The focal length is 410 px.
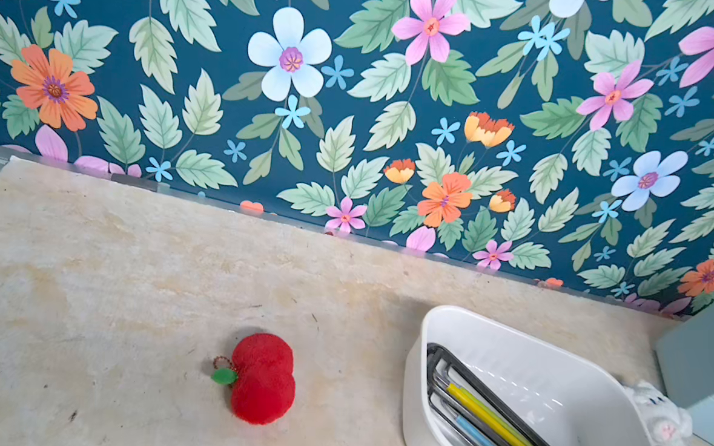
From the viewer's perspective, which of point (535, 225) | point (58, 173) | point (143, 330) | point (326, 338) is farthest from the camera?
point (535, 225)

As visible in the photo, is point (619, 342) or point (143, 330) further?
point (619, 342)

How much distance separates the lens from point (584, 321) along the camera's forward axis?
0.65 m

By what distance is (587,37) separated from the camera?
0.47m

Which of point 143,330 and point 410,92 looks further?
point 410,92

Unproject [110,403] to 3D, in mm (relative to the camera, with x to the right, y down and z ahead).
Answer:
(-200, 136, 297)

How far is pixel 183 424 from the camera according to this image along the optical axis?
0.31m

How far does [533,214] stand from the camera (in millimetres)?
598

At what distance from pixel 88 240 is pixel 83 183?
0.302 ft

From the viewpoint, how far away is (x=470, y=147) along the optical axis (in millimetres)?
529

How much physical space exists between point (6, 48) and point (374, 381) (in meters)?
0.51

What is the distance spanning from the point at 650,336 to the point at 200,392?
703 millimetres

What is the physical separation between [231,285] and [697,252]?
692 millimetres

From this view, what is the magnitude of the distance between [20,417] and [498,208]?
1.853 ft

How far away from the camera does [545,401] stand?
472 millimetres

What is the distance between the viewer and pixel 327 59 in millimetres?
456

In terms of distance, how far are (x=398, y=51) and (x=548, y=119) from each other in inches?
7.86

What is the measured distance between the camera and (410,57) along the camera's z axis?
0.46m

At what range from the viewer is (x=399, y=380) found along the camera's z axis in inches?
16.65

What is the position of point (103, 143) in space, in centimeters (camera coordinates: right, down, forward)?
(-31.2, -9.0, 48.0)

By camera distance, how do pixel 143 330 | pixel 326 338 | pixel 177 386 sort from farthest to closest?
pixel 326 338, pixel 143 330, pixel 177 386

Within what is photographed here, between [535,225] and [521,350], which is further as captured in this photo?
[535,225]

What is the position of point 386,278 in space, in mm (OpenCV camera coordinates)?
(36, 71, 541)
